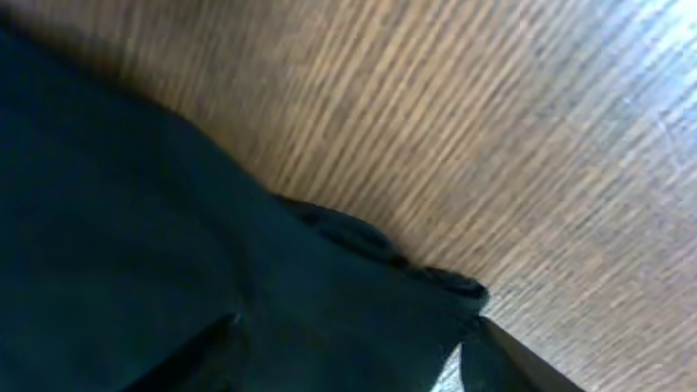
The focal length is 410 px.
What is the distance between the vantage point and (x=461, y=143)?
0.084 metres

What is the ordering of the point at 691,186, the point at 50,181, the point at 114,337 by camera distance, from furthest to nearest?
1. the point at 114,337
2. the point at 50,181
3. the point at 691,186

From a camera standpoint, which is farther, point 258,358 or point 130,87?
point 258,358

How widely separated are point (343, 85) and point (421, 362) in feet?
0.247

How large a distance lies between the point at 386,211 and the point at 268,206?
0.091 ft

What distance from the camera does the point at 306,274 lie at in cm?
10.5

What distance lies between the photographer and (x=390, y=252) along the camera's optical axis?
99 mm

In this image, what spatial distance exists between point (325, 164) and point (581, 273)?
0.206 ft

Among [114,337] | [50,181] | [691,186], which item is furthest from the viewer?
[114,337]

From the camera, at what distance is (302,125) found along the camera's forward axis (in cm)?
8.9

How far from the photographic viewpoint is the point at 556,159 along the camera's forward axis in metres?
0.082

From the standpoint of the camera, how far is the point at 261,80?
85mm

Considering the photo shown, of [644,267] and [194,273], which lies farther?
[194,273]

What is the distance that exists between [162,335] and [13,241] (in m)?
0.049

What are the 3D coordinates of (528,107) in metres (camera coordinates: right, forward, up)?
(0.034, 0.078, 0.017)

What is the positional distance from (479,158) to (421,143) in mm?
12

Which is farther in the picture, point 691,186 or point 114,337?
point 114,337

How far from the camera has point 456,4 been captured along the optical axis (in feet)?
0.235

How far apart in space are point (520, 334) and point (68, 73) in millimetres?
123

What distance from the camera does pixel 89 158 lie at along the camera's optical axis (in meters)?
0.100

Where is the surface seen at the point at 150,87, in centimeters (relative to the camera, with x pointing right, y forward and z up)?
(-4.4, 9.1, 2.4)

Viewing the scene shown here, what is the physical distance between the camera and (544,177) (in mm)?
84

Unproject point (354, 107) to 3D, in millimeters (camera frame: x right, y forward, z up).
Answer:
(1, 84, 18)
